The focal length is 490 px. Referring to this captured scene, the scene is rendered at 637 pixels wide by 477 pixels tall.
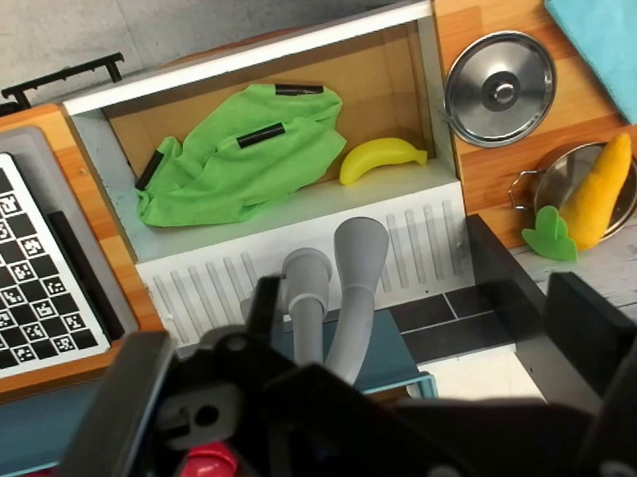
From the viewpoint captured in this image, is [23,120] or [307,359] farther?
[23,120]

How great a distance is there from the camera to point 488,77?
403 mm

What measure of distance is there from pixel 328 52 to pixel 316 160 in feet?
0.352

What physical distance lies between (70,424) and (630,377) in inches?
17.47

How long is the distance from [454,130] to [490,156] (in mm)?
42

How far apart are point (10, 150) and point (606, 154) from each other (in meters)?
0.496

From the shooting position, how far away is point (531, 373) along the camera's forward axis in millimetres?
383

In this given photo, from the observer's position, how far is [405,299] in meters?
0.498

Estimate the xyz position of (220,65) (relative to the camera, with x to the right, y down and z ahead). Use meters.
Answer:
(-0.083, -0.147, 0.417)

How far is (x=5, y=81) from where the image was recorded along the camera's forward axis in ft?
3.096

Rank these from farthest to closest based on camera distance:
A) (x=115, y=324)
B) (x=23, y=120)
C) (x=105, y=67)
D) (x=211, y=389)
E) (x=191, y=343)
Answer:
(x=105, y=67), (x=191, y=343), (x=115, y=324), (x=23, y=120), (x=211, y=389)

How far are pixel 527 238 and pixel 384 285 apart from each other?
0.143 m

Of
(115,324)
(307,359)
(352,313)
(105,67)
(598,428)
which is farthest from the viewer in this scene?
(105,67)

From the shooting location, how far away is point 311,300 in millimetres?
409

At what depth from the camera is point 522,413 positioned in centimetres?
9.2

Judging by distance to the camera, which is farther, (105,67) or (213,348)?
(105,67)

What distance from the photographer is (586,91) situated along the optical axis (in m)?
0.413

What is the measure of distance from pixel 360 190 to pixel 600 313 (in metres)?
0.377

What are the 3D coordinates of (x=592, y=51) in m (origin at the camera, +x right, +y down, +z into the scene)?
(0.220, -0.151, 0.385)

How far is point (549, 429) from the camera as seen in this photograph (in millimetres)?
87

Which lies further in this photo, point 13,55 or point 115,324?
point 13,55

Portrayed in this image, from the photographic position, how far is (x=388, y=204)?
0.458 metres

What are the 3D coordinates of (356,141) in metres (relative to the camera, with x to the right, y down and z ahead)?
(0.042, -0.105, 0.526)
